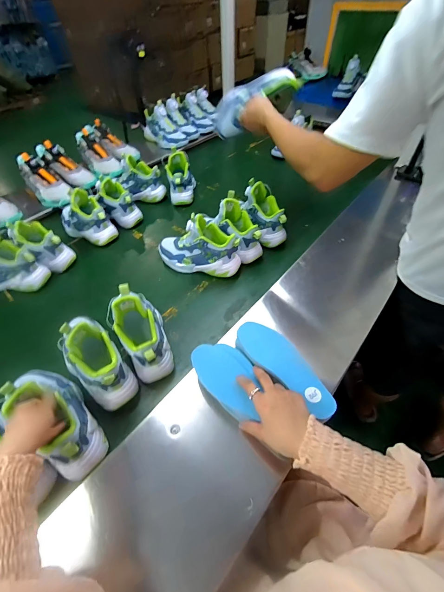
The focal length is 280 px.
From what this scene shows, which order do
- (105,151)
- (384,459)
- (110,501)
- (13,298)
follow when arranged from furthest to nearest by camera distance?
(105,151)
(13,298)
(110,501)
(384,459)

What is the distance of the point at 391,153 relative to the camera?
49.8cm

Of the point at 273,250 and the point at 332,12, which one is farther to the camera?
the point at 332,12

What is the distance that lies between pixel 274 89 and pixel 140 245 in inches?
22.52

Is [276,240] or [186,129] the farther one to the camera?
[186,129]

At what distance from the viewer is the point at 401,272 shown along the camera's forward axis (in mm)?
682

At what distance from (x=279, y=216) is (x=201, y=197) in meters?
0.41

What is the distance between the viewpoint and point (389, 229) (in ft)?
4.41

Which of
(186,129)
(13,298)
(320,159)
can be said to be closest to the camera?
(320,159)

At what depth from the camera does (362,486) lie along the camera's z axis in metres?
0.34

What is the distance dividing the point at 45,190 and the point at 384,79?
3.439ft

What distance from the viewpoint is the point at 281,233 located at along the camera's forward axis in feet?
2.72

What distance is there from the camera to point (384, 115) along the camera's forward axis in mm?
441

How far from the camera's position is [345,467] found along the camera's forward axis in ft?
1.15

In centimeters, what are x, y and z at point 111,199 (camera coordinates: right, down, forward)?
(-35.3, -30.7, 89.1)

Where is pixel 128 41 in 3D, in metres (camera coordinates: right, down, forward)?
(-0.552, -1.503, 1.651)

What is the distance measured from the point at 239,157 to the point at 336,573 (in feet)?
4.95

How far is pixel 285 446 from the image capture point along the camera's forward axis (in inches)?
15.61

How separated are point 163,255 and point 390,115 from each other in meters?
0.59

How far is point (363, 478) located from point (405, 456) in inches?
2.62

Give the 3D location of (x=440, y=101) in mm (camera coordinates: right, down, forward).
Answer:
(322, -288, 413)

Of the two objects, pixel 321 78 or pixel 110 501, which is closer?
pixel 110 501

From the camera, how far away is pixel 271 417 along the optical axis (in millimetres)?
415
